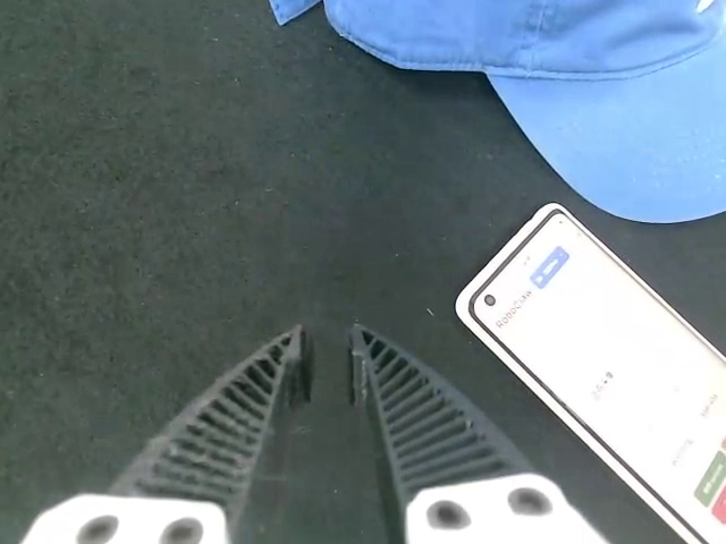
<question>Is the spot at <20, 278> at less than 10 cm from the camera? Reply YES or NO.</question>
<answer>NO</answer>
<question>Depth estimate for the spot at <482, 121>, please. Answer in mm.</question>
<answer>237 mm</answer>
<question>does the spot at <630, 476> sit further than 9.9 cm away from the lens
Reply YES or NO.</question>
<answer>YES</answer>
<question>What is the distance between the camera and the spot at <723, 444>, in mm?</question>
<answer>210 mm</answer>
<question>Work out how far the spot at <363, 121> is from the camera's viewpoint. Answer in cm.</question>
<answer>22.8 cm</answer>
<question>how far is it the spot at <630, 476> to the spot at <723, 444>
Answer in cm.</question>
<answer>4.6 cm</answer>
